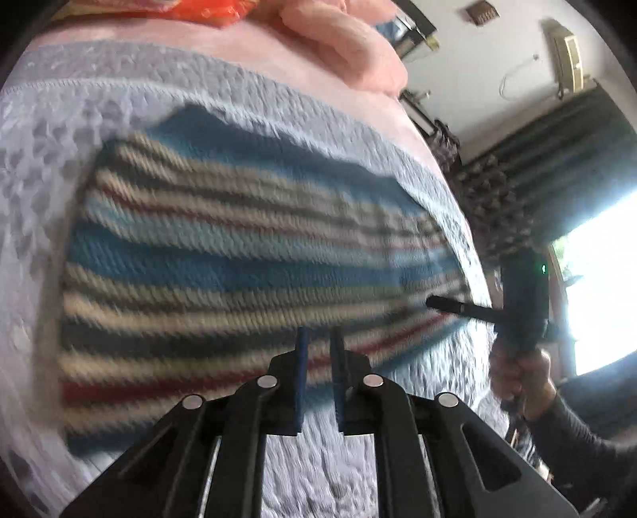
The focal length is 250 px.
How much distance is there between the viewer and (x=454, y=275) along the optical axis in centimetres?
43.0

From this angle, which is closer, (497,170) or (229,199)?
(229,199)

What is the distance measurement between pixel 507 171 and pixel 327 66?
7.343ft

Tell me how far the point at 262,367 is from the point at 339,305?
0.299ft

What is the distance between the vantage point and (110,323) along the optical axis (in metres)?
0.10

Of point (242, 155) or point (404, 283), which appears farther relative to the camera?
point (404, 283)

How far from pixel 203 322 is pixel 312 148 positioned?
0.849ft

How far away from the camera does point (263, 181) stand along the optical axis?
0.688 feet

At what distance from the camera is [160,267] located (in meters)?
0.13

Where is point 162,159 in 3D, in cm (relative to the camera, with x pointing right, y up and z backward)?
(-12.3, 8.9, -15.0)

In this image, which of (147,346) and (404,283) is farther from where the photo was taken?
(404,283)

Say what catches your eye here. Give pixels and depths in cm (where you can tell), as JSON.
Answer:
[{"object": "quilted bedspread", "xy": [52, 167]}, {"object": "striped knit garment", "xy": [247, 255], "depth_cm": 17.4}]

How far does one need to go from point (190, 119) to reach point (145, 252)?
0.501 feet

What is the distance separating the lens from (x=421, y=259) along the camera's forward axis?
1.146ft

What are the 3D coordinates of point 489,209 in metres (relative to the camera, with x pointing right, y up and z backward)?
(1.693, 0.614, -1.943)

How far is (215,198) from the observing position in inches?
6.78

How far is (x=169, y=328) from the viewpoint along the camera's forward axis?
0.12 meters

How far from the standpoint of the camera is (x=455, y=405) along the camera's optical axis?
6.3cm
